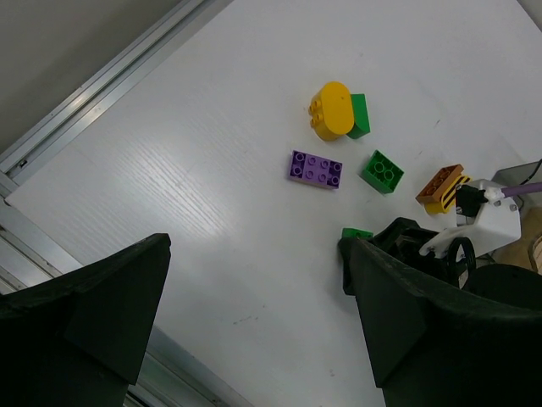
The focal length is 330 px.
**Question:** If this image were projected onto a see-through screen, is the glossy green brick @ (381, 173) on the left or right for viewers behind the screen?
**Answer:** Left

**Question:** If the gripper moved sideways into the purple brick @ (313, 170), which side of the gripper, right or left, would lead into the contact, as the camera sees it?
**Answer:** Right

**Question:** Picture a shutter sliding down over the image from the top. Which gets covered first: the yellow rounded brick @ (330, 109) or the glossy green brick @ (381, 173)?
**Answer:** The yellow rounded brick

